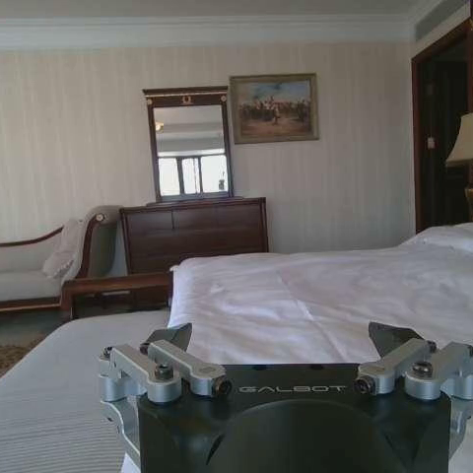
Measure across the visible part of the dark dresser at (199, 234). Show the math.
True size ≈ 112.7 cm
Edge pixels: (124, 240), (266, 229)
Size in pixels = sqrt((266 - 124)^2 + (240 - 229)^2) = 142 px
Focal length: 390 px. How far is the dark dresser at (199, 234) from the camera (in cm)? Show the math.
Depth = focal length * true size / size in pixels = 390 * 112.7 / 142 = 309.5 cm
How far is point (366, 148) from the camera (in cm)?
374.2
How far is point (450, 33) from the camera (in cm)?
306.3
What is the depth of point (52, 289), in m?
2.850
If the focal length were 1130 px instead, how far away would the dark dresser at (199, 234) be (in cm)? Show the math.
Depth = focal length * true size / size in pixels = 1130 * 112.7 / 142 = 896.8 cm
